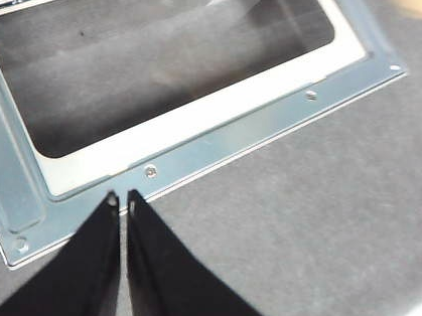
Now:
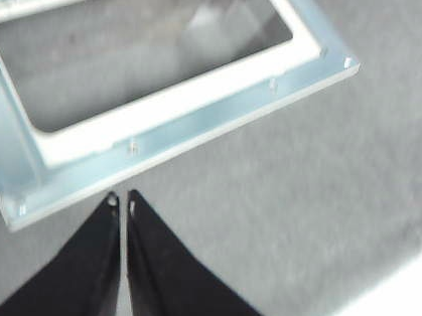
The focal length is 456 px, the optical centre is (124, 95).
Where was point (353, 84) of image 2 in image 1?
[393, 85]
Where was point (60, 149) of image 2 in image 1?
[68, 175]
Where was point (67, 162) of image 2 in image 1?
[76, 190]
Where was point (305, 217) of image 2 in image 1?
[336, 239]
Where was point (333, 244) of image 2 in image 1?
[364, 268]
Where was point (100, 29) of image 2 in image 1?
[113, 19]
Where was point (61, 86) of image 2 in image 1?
[69, 87]
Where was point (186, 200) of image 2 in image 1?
[207, 221]
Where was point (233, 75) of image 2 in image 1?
[266, 82]
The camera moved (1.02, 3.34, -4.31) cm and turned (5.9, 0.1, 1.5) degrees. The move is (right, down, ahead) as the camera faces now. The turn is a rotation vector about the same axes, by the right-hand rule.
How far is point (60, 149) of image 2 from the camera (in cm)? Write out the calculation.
Same point in image 1: (68, 175)
Lens distortion: small
Corrected for the turn = (68, 175) rotated by (-5.9, -0.1, -1.5) degrees = (69, 226)
Shift in y = 226 - 149 = 77 px
Pixels from centre = 226 - 95 = 131 px
Depth = (focal length * move down - pixels from centre * move ahead) / shift = (456 * 3.34 - 131 * (-4.31)) / 77 = (1523.04 - (-564.61)) / 77 = 2087.65 / 77 = 27.1 cm
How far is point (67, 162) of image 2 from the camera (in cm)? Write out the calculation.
Same point in image 1: (76, 190)
Lens distortion: small
Corrected for the turn = (76, 190) rotated by (-5.9, -0.1, -1.5) degrees = (77, 242)
Shift in y = 242 - 162 = 80 px
Pixels from centre = 242 - 95 = 147 px
Depth = (focal length * move down - pixels from centre * move ahead) / shift = (456 * 3.34 - 147 * (-4.31)) / 80 = (1523.04 - (-633.57)) / 80 = 2156.61 / 80 = 27.0 cm
